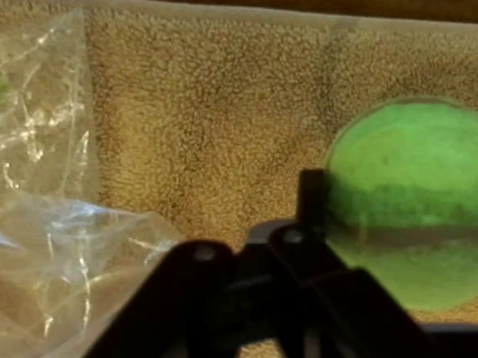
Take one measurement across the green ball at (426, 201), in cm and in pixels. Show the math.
True span ≈ 5.9 cm
Endpoints: (423, 98), (430, 310)
Span in the image = √((430 - 423)² + (310 - 98)²) = 212 px
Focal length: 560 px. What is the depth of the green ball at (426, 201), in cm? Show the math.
Depth = focal length × true span / span in the image = 560 × 5.9 / 212 = 15.6 cm
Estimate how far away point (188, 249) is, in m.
0.116
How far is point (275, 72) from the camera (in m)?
0.217
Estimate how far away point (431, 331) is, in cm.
9.6
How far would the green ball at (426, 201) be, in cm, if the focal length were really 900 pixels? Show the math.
Depth = focal length × true span / span in the image = 900 × 5.9 / 212 = 25.0 cm
